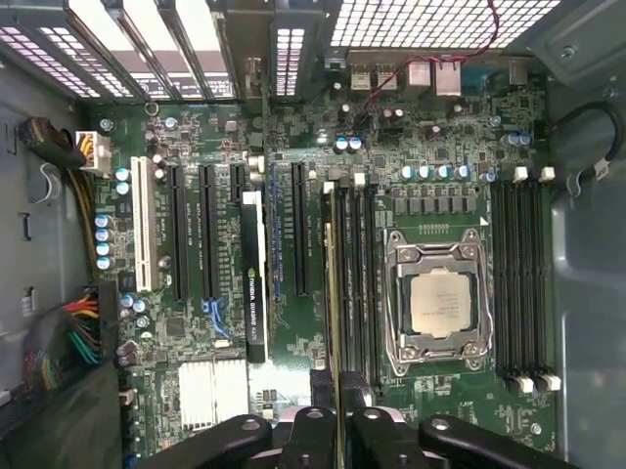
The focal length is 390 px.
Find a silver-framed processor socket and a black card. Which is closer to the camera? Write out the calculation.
Silver-framed processor socket: at (440, 303), depth: about 27.0 cm
Black card: at (254, 277), depth: about 19.6 cm
Compare the depths: 19.6 < 27.0
Answer: black card
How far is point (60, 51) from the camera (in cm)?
18.1
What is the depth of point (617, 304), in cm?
23.4
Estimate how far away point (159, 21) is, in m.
0.164
